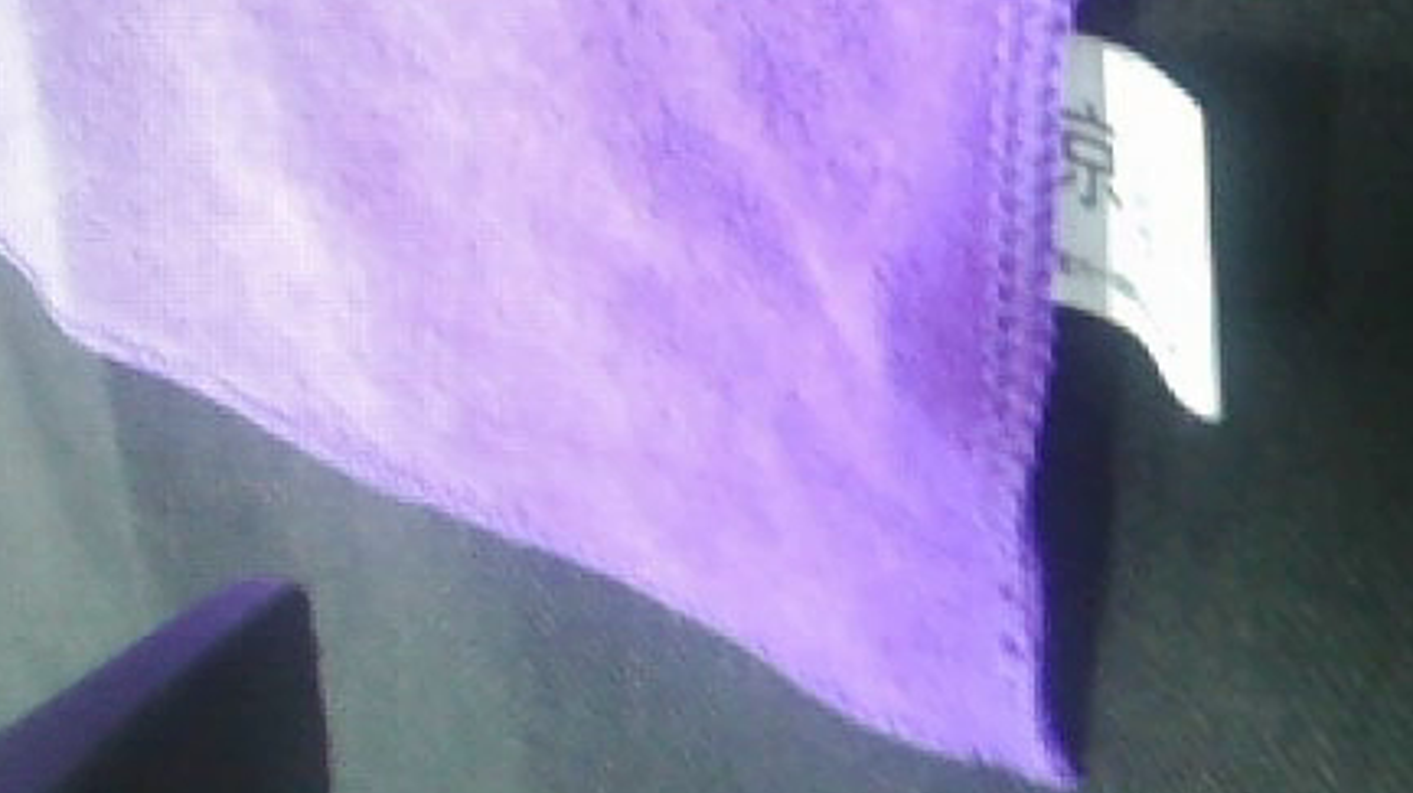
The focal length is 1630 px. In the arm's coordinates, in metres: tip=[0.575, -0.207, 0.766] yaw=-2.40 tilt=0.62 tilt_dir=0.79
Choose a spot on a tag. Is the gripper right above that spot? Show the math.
Tag: pixel (1147, 226)
Going straight down, the gripper lands at: (1126, 510)
Gap right in the image ≈ 0.001 m
Gap up in the image ≈ 0.028 m
Image right, in the arm's axes = (cos(yaw), sin(yaw)) = (cos(-2.40), sin(-2.40)) = (-0.737, -0.675)
Image up, in the arm's axes = (-sin(yaw), cos(yaw)) = (0.675, -0.737)
Move = gap right * image right + gap up * image up = 0.001 * (-0.737, -0.675) + 0.028 * (0.675, -0.737) = (0.018, -0.021) m
New position = tip + move = (0.575, -0.207) + (0.018, -0.021) = (0.593, -0.228) m
Distance to move = sqrt(0.018^2 + (-0.021)^2) = 0.028 m
Lined up (within 0.02 m)? 0.028 >= 0.02, so no
